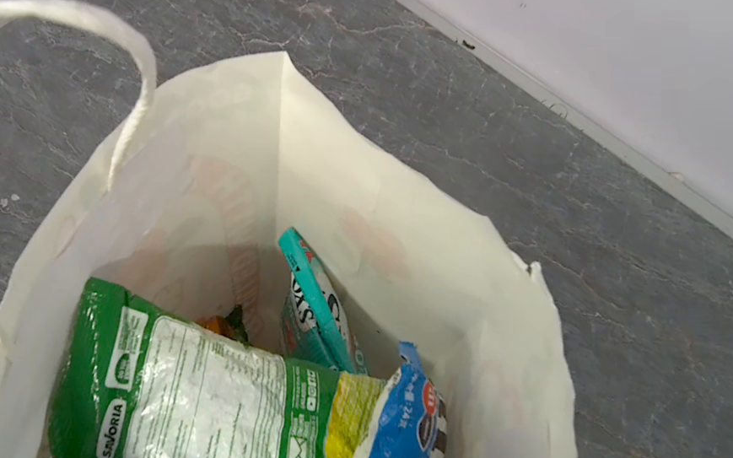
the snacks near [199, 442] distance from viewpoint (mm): 201
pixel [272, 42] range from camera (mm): 556
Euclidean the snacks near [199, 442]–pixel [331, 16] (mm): 473
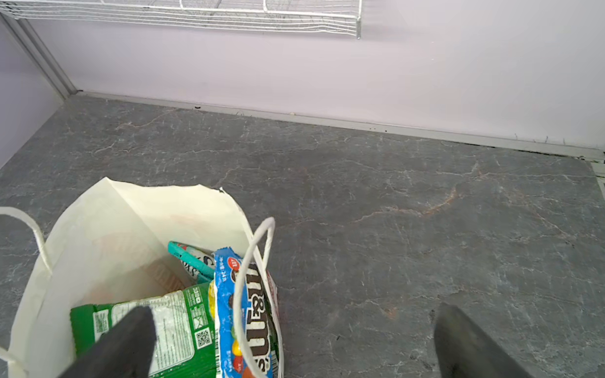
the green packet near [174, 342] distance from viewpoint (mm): 286
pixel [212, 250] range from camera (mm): 331
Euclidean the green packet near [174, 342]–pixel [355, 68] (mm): 482
